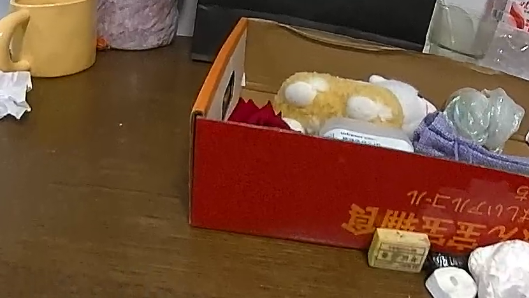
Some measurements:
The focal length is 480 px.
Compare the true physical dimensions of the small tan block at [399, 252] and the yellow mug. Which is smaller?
small tan block
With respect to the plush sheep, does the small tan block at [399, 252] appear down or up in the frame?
down
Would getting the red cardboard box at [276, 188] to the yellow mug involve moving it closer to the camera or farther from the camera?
farther
